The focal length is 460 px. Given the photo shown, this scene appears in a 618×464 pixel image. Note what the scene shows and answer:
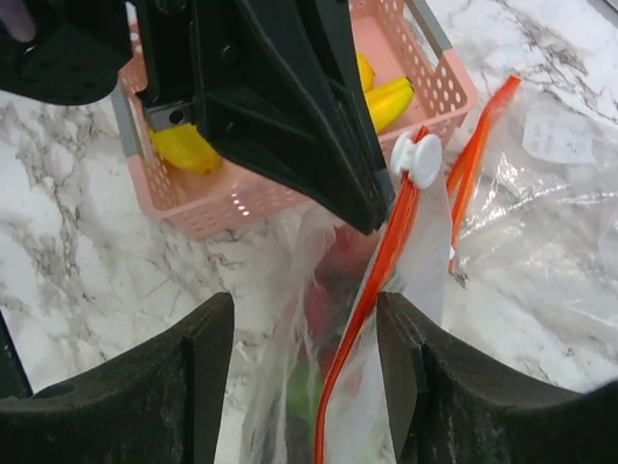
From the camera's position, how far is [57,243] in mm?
457

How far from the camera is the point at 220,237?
447mm

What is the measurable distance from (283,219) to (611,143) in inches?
13.27

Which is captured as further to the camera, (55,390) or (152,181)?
(152,181)

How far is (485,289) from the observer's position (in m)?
0.410

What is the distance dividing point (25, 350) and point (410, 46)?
1.532 ft

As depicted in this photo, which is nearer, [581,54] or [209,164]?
[209,164]

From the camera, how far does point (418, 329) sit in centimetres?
10.6

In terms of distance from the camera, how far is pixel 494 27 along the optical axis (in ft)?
1.680

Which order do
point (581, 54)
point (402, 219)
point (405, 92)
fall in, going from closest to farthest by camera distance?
1. point (402, 219)
2. point (405, 92)
3. point (581, 54)

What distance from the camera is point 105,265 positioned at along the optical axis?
446mm

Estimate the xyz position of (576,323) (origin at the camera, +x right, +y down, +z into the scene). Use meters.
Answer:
(0.237, 0.081, 0.394)

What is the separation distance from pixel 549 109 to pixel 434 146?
1.243 ft

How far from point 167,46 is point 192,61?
0.011 metres

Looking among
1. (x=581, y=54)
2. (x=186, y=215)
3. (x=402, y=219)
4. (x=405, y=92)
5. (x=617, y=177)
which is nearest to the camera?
(x=402, y=219)

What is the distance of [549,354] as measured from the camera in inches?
15.22

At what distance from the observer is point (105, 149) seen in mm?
492

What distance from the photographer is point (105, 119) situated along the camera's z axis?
505mm

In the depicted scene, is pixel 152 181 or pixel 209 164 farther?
pixel 209 164

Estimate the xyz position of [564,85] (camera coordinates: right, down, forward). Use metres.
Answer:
(0.272, -0.155, 0.479)

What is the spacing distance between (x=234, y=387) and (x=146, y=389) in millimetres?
342

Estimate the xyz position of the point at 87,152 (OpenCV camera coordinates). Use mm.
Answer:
(-233, -83, 492)

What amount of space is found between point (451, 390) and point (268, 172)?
0.399 feet
